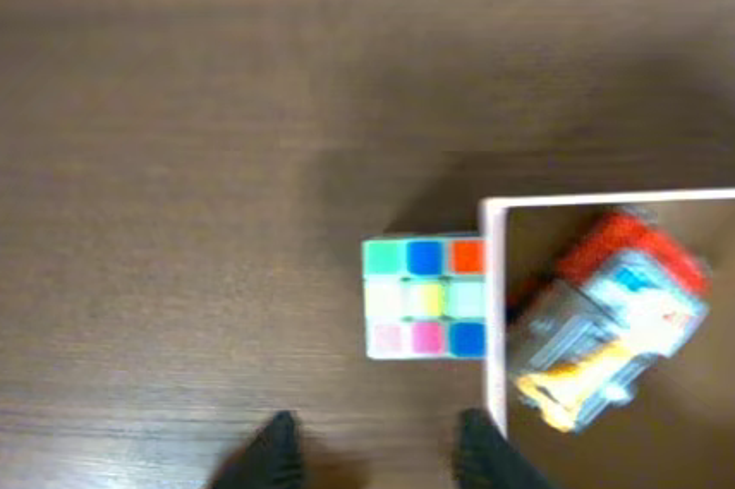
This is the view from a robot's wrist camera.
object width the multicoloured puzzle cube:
5.4 centimeters.
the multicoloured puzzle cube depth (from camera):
25.2 centimeters.
